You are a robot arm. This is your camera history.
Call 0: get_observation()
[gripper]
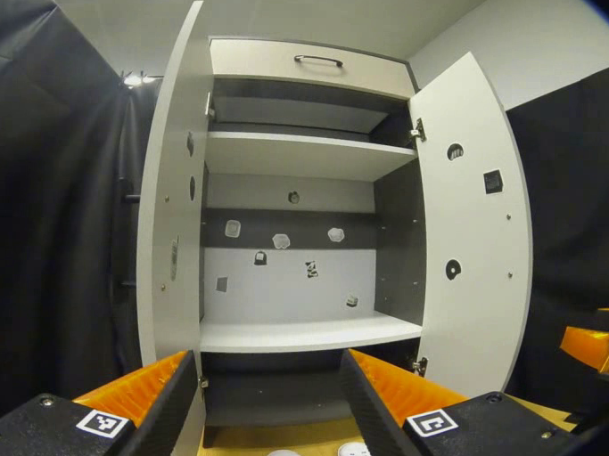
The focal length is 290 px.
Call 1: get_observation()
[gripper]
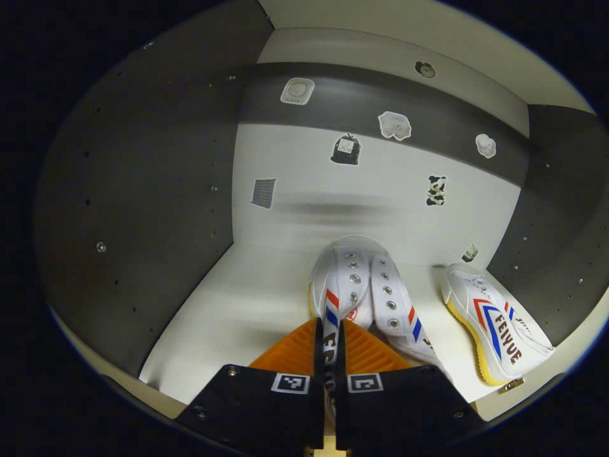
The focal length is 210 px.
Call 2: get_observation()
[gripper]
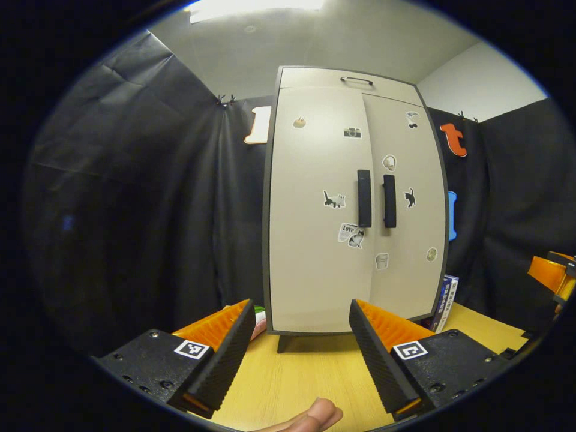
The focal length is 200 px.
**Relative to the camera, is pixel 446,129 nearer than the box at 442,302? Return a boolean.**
False

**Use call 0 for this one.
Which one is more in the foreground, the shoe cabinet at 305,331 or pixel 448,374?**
Pixel 448,374

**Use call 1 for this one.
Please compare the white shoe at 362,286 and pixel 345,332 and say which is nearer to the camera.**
Pixel 345,332

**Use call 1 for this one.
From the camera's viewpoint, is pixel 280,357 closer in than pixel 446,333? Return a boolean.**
True

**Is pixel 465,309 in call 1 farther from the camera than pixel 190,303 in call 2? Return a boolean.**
False

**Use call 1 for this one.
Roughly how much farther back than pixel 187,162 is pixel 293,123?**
Around 0.066 m

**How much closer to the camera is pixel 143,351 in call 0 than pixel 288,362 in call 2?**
0.197 m

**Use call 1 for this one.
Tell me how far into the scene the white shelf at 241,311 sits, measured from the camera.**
Around 0.184 m

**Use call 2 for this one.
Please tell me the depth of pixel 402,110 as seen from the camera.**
Around 0.432 m

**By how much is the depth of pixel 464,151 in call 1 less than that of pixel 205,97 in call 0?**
0.232 m

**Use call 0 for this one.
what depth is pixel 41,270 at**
Around 0.484 m

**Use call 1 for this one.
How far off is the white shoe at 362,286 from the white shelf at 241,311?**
Around 0.123 m

